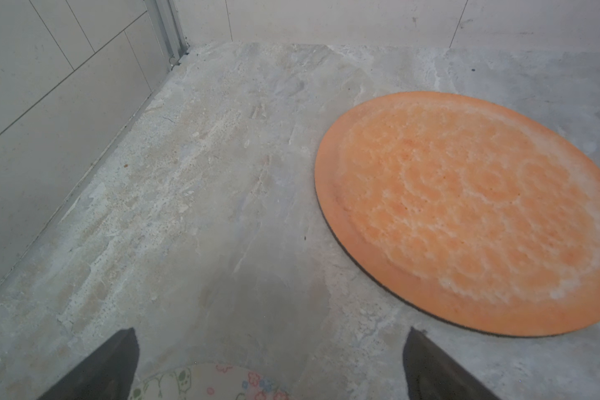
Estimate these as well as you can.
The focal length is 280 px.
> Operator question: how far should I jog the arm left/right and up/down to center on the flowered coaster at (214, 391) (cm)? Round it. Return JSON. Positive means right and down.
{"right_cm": -3, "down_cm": 7}
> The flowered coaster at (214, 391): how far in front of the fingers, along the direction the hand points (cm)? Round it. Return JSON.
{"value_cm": 2}
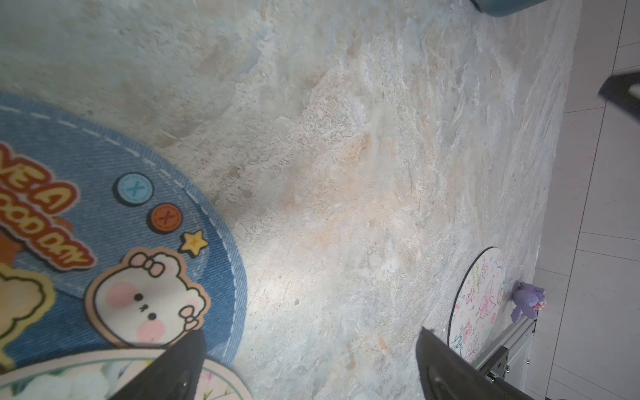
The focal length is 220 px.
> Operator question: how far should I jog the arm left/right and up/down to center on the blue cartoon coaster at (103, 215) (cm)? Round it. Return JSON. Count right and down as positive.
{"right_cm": -9, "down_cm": -4}
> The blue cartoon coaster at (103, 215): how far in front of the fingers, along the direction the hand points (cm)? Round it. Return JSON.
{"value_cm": 2}
